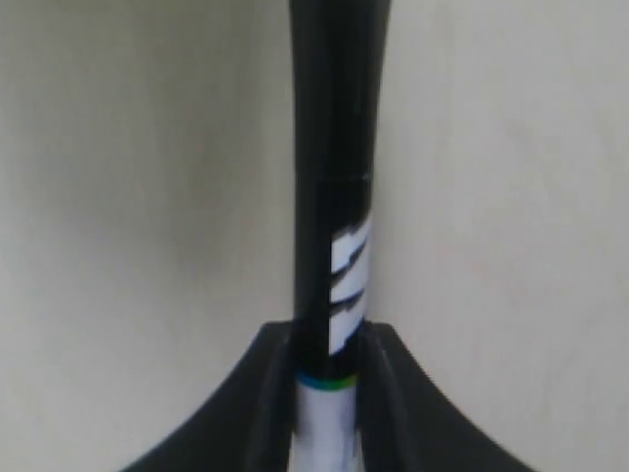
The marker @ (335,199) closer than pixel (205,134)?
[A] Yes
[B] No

[A]

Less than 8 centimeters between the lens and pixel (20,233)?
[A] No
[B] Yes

[A]

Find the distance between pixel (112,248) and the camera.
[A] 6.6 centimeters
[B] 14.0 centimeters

[B]

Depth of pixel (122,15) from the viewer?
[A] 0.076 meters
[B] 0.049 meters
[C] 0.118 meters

[C]

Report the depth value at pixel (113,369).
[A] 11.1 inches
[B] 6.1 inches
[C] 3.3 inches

[B]

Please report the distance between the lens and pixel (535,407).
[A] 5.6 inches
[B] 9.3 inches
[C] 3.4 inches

[A]

